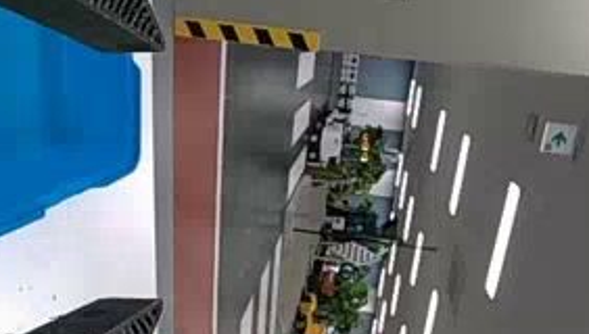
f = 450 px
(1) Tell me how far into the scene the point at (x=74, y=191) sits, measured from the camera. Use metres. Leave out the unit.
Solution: 0.438
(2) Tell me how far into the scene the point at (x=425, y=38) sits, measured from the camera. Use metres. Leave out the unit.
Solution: 2.285
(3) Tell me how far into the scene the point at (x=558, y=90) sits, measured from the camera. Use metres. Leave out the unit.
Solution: 3.663
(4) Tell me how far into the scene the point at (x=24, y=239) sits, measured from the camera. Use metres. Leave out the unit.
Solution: 0.480
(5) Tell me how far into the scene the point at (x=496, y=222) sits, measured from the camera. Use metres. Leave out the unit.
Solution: 4.876
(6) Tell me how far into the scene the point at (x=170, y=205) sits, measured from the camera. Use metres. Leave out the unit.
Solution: 2.757
